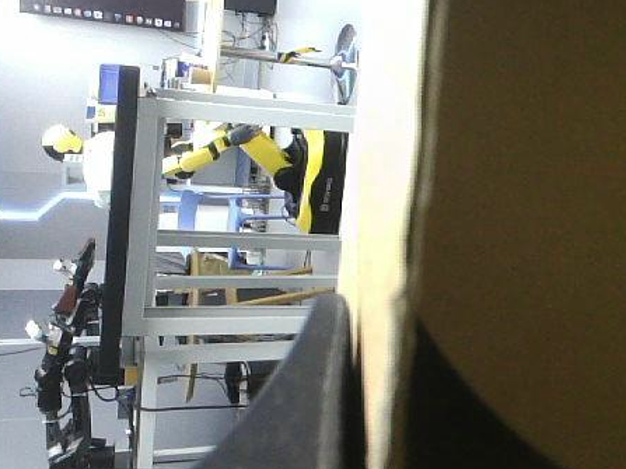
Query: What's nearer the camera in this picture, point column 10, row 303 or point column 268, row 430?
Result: point column 268, row 430
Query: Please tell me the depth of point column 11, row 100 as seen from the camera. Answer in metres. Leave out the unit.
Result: 5.16
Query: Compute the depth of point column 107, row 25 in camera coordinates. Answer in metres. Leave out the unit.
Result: 5.16
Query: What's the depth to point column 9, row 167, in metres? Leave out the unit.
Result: 5.28
